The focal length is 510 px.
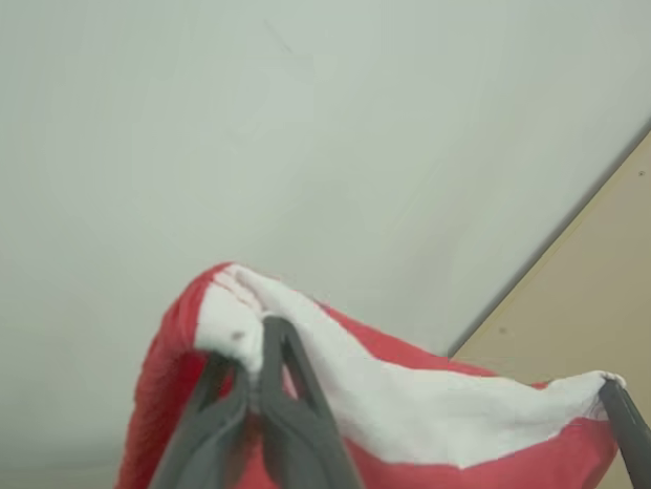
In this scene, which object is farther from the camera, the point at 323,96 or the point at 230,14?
the point at 323,96

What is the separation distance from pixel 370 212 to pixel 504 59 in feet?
0.930

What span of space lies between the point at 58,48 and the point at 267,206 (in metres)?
0.304

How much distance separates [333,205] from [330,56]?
204mm

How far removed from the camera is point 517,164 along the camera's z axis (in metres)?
0.900

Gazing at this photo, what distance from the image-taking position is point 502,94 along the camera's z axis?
2.725ft

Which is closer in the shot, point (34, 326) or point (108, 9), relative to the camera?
point (108, 9)

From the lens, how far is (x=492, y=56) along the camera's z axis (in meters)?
0.806

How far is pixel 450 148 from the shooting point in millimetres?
862

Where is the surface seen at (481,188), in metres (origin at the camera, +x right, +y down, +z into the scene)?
(0.246, -0.085, 0.878)

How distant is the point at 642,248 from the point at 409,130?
1.527 feet

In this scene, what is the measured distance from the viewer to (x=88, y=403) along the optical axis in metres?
0.622

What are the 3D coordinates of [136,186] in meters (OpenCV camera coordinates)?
(-0.202, -0.063, 0.541)

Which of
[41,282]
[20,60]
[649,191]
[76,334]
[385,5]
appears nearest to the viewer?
[20,60]

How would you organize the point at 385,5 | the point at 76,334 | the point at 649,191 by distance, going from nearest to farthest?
the point at 76,334 → the point at 385,5 → the point at 649,191

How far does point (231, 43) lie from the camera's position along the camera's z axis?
1.772ft

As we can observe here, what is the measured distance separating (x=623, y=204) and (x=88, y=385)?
92.9 cm

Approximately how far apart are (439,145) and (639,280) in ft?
1.352

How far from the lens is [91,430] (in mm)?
649

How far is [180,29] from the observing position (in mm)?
499

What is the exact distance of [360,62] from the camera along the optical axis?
665 millimetres

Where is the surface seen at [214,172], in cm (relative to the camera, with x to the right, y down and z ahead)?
(-12.7, -8.2, 59.3)

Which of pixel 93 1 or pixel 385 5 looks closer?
pixel 93 1
